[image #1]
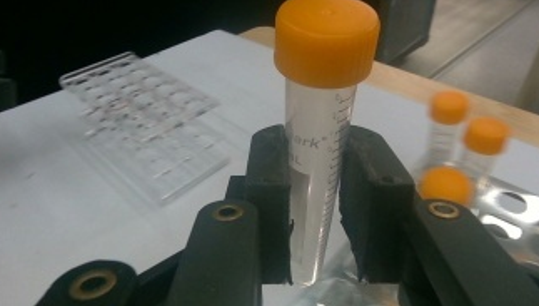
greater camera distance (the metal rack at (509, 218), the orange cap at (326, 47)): The metal rack
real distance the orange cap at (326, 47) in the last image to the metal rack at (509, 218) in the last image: 20 cm
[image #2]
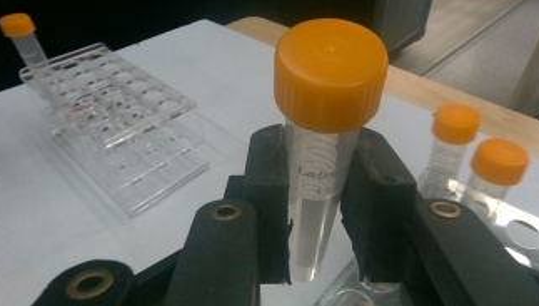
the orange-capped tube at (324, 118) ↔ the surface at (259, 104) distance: 36 cm
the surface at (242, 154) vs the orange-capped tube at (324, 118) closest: The orange-capped tube at (324, 118)
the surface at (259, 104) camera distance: 41 cm
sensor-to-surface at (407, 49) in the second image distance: 205 cm
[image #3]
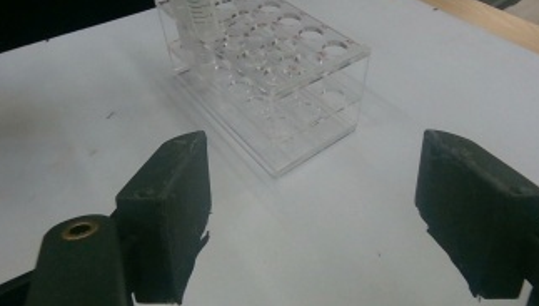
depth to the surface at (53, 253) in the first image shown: 30 cm
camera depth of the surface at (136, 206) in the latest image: 7 cm
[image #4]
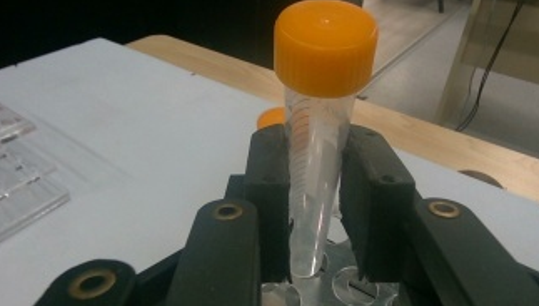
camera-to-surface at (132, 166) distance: 33 cm
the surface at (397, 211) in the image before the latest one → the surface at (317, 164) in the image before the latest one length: 6 cm
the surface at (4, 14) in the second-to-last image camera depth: 42 cm
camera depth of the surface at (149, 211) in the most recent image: 29 cm
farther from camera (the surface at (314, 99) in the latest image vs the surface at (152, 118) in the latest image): The surface at (152, 118) in the latest image
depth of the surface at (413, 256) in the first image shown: 7 cm
